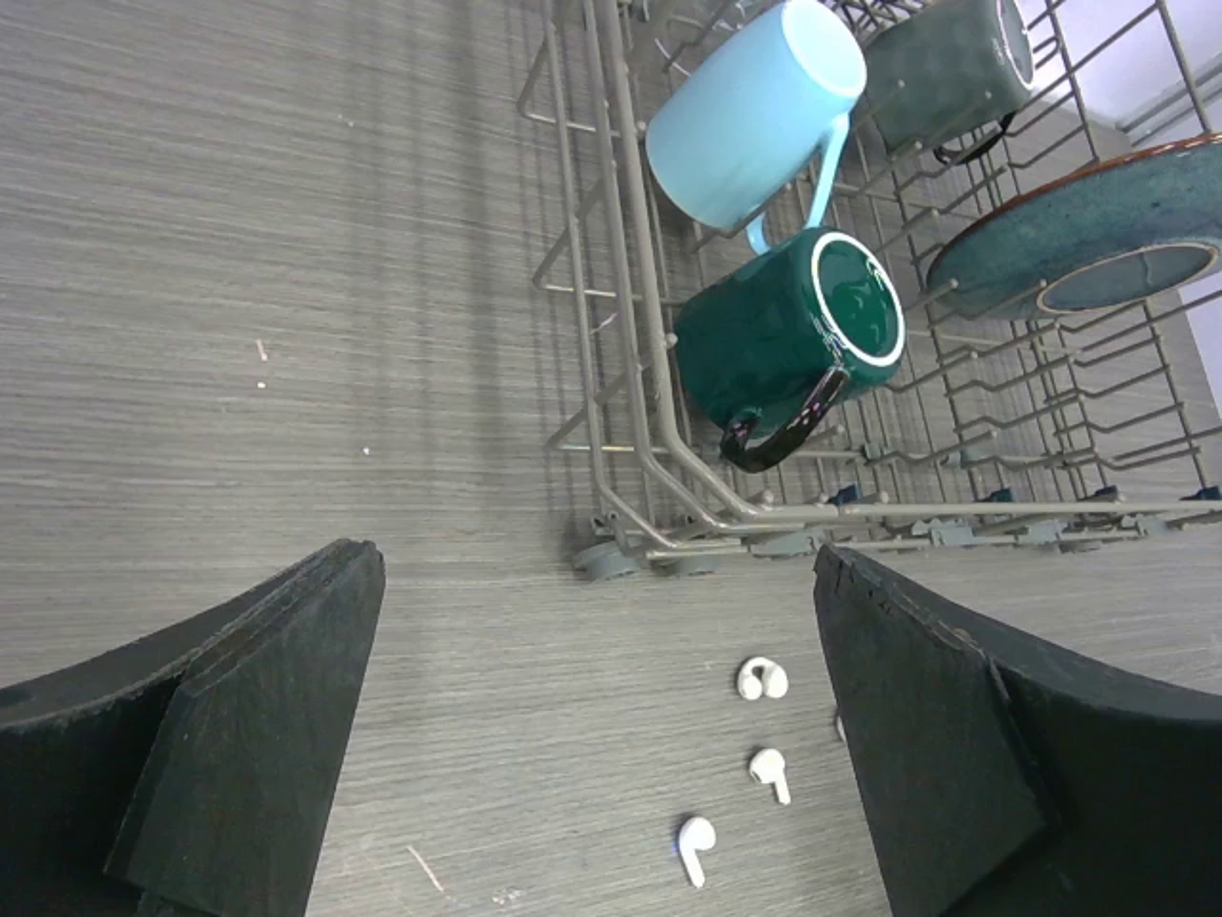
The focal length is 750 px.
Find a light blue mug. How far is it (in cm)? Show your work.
Pixel: (770, 100)
Endpoints: (681, 87), (845, 138)
Size in the image = √((845 - 681)² + (138 - 87)²) = 172 px
Physical size ≈ 9.3 cm
Distance = focal length · physical size / size in the image = 750 · 9.3 / 172 = 40.6 cm
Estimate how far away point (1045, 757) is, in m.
0.071
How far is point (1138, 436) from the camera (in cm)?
64.8
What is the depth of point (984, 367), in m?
0.566
